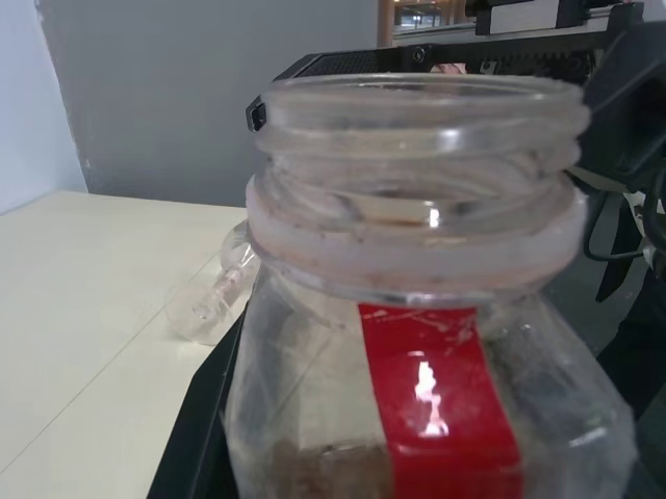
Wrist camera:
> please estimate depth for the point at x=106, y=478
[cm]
25.4 cm
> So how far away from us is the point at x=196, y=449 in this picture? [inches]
2.4 in
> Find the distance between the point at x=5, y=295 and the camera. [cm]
42.7 cm
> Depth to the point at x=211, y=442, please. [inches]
2.4 in
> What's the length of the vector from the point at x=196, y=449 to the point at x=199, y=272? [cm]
42.5 cm
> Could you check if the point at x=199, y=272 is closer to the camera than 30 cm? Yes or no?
no
